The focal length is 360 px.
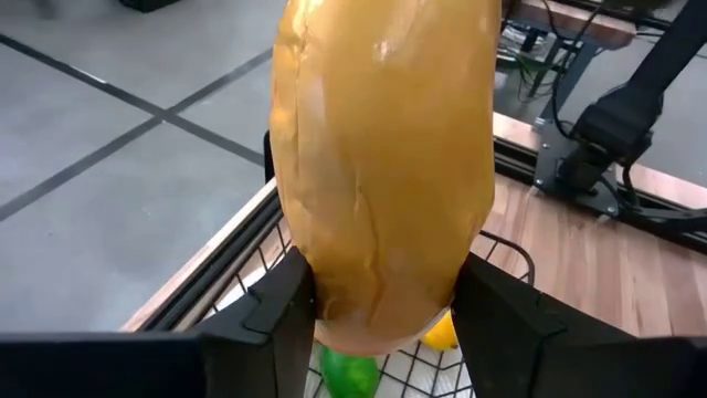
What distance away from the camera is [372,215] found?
0.078 m

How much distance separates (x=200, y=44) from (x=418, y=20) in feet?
9.426

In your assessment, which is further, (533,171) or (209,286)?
(533,171)

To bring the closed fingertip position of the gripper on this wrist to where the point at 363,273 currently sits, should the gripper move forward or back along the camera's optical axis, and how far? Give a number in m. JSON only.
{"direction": "back", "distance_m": 0.026}

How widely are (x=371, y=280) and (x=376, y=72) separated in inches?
1.81

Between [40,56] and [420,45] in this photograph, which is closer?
[420,45]

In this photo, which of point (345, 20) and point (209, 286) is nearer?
point (345, 20)

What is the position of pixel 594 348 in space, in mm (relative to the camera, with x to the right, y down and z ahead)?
(33, 20, 49)

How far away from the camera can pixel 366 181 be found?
75mm

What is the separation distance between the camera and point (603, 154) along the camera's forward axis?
514 mm

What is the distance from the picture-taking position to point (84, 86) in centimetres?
201.8

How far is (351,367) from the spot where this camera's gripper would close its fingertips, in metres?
0.240

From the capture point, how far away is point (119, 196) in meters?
1.517

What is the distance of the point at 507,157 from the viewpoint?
0.608 meters

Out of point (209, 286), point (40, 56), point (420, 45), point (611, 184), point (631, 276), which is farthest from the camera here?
point (40, 56)

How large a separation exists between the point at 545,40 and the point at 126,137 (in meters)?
2.954

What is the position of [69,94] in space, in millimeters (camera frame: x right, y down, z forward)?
(-1584, -594, 1954)

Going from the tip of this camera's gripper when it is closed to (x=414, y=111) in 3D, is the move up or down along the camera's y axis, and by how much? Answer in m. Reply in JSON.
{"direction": "up", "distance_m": 0.037}

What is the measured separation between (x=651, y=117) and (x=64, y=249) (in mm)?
1728

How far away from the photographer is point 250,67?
7.706ft

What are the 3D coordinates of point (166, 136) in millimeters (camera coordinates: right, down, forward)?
(-964, -333, 1810)

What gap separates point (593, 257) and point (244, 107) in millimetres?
1930

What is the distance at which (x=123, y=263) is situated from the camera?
51.47 inches

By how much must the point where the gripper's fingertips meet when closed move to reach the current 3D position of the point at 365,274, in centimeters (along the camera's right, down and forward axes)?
(-0.8, -0.2, -2.6)

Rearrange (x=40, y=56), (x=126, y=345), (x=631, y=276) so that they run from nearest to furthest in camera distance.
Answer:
(x=126, y=345) < (x=631, y=276) < (x=40, y=56)

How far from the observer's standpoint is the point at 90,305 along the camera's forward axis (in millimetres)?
1190

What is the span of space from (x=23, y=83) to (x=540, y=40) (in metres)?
3.434
